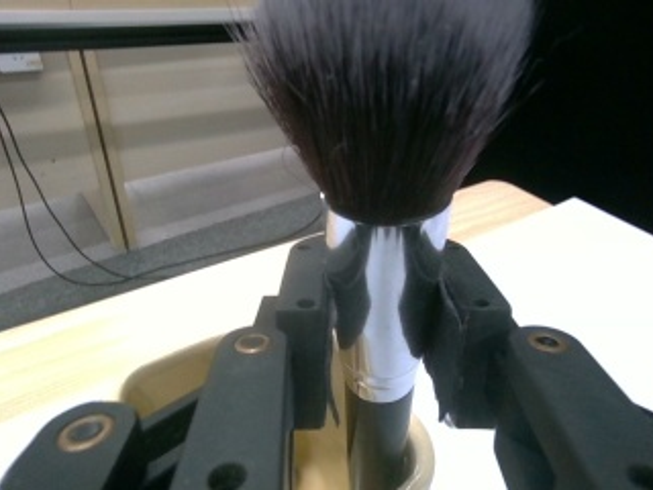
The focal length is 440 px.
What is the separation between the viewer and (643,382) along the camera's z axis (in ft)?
0.944

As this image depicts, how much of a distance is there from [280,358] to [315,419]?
0.020 metres

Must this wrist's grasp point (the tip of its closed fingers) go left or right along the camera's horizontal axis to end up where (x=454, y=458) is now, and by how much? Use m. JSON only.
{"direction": "right", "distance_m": 0.057}

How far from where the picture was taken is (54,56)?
1046 millimetres

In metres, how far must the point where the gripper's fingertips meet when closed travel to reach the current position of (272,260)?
0.293

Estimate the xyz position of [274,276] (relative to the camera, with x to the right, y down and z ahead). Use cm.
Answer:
(-4.4, 2.7, 38.0)

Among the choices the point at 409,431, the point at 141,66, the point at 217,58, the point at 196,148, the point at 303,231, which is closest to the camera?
the point at 409,431

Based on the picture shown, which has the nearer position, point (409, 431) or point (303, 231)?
point (409, 431)

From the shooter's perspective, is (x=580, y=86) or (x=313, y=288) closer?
(x=313, y=288)

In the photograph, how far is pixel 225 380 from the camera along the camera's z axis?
6.2cm

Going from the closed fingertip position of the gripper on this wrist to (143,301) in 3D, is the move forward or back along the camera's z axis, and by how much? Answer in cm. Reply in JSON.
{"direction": "forward", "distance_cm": 23.5}

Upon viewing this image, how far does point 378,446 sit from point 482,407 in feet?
0.123

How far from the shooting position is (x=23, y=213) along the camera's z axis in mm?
1154

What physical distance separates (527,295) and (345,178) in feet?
1.078

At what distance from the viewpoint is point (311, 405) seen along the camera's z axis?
0.079 metres

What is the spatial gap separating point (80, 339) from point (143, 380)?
21.3 centimetres

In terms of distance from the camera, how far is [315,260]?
95 mm

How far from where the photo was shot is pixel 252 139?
148.9cm

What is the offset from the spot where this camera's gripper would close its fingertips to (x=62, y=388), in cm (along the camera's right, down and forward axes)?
(-17.8, 8.4, 16.6)

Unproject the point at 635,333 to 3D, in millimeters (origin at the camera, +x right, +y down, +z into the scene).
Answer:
(231, 66, 324)

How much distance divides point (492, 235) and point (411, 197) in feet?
1.252

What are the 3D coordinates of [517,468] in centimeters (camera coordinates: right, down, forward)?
(2.9, 3.4, 6.7)

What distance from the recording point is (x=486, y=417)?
0.257 ft

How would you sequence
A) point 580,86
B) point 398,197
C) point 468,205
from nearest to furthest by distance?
point 398,197 → point 468,205 → point 580,86

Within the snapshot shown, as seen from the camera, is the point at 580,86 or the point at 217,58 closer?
the point at 580,86

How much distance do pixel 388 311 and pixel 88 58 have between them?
1268mm

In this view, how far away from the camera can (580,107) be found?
3.089 feet
